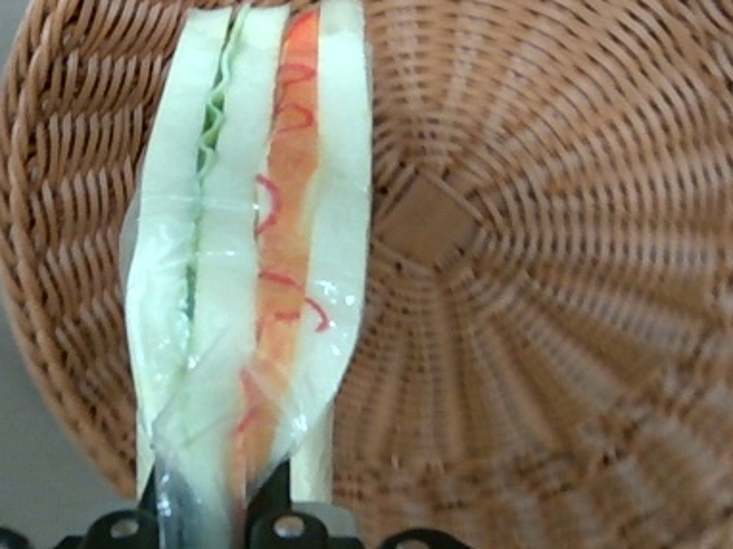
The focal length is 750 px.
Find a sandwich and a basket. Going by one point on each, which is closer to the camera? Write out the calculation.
Sandwich: at (242, 267), depth ≈ 15.1 cm
Basket: at (549, 66), depth ≈ 25.1 cm
Depths: 15.1 < 25.1
Closer to the camera: sandwich
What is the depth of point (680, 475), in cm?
25.9
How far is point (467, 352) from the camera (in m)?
0.284
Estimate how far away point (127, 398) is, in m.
0.283
